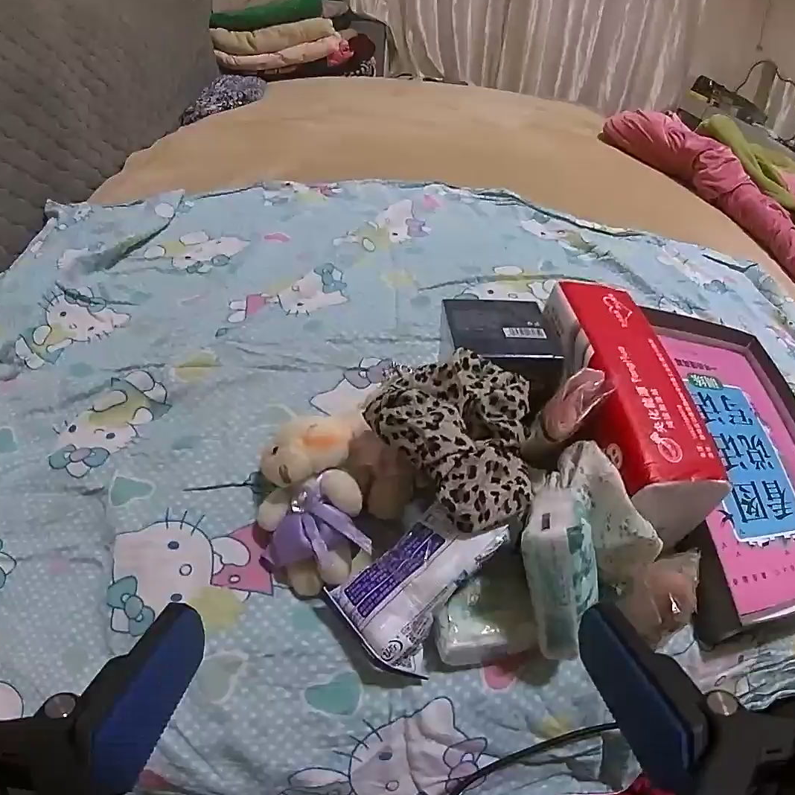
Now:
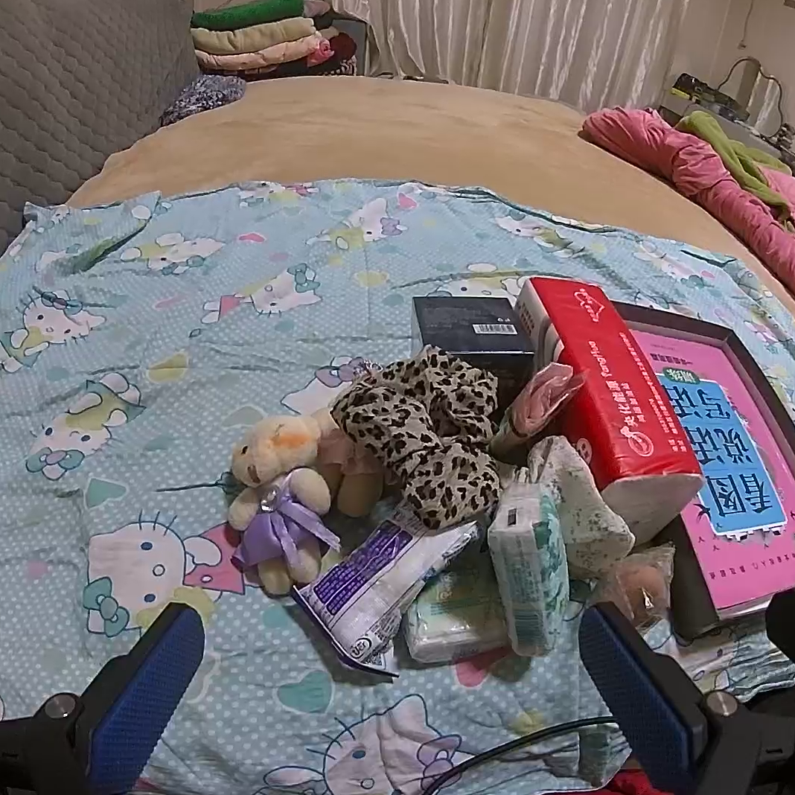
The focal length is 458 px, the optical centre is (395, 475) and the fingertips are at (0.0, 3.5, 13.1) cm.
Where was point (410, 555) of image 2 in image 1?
[443, 558]
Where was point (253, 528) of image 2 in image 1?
[283, 528]
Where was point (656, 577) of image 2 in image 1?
[682, 582]
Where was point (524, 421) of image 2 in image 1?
[556, 426]
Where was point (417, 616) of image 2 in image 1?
[447, 619]
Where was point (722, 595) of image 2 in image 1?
[744, 601]
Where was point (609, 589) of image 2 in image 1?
[636, 594]
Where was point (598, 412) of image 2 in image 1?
[629, 417]
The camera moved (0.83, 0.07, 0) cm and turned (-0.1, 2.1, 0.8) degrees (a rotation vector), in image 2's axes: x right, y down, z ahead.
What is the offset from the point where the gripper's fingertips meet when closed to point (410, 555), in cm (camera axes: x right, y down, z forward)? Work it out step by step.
Match in image 1: (443, 558)
Lens distortion: small
With the camera's turn undone = (443, 558) rotated by (0.1, -2.1, -0.8) degrees = (427, 556)
Shift in x = 427 - 410 = 17 px
Pixels from centre = 427 - 395 = 32 px
Depth = (focal length * move right - pixels from centre * move ahead) / shift = (458 * 0.83 - 32 * 0) / 17 = (380.14 - 0) / 17 = 380.14 / 17 = 22.4 cm
Right of the camera = (x - centre x) * depth / focal length = (410 - 395) * 22.4 / 458 = 0.7 cm
Down from the camera = (y - centre y) * depth / focal length = (555 - 475) * 22.4 / 458 = 3.9 cm
Offset = (right, down, depth) - fingertips = (0.7, 3.9, 22.4) - (0.0, 3.5, 13.1) = (0.7, 0.4, 9.3) cm
Would closing now pinch that exact spot? no
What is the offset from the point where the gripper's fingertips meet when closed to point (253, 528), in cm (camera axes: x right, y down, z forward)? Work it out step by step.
Match in image 1: (283, 528)
Lens distortion: too large to triangulate
Depth by eye ~ 24.1 cm
Right of the camera ~ -7.8 cm
Down from the camera ~ 2.9 cm
Offset = (right, down, depth) - fingertips = (-7.8, 2.9, 24.1) - (0.0, 3.5, 13.1) = (-7.8, -0.6, 11.0) cm
Would closing now pinch that exact spot? no
